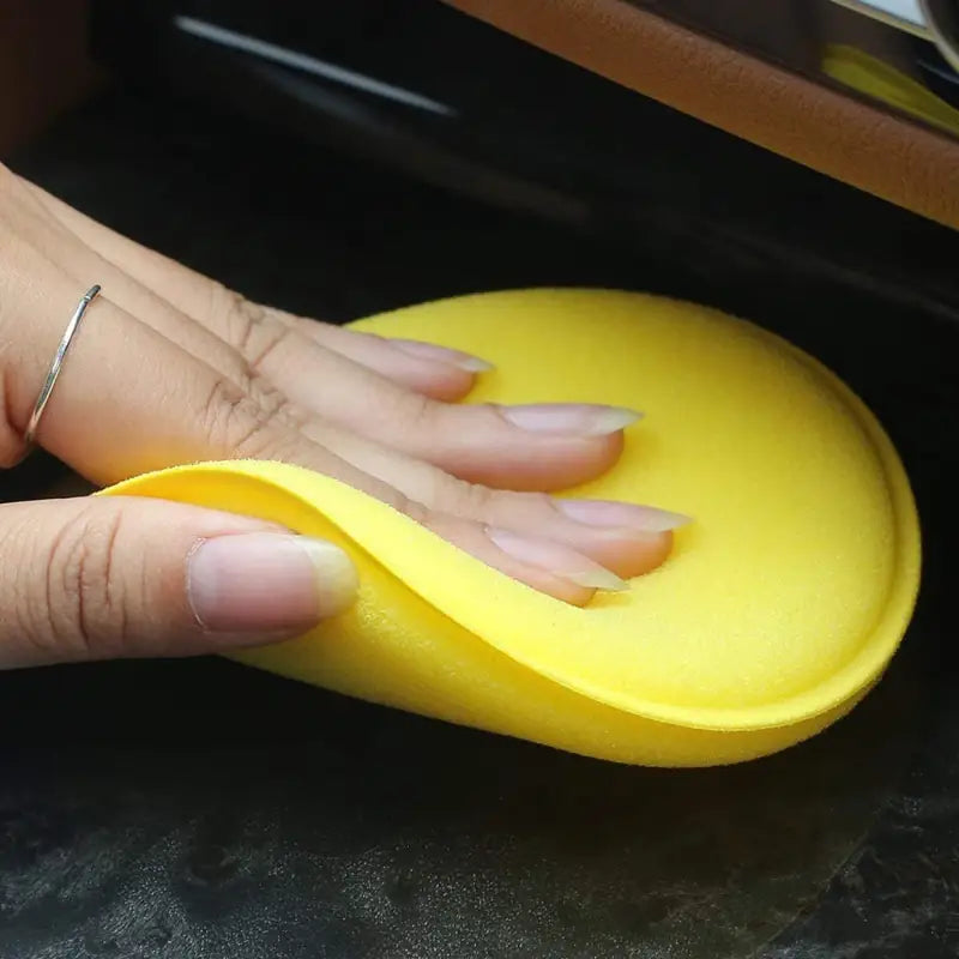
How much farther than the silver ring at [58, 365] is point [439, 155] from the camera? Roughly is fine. roughly 58 millimetres
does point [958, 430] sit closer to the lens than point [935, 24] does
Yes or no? no
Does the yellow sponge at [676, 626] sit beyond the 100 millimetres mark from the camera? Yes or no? yes
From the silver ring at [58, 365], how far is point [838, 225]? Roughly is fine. roughly 107 millimetres
